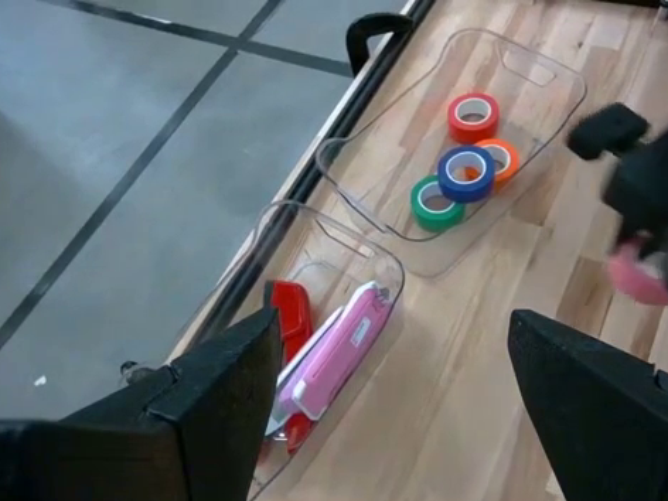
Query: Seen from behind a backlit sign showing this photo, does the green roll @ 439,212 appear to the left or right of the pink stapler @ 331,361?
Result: left
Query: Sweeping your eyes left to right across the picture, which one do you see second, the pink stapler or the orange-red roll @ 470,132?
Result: the orange-red roll
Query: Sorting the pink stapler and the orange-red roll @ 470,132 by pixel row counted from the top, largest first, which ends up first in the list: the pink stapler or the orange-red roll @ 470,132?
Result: the pink stapler
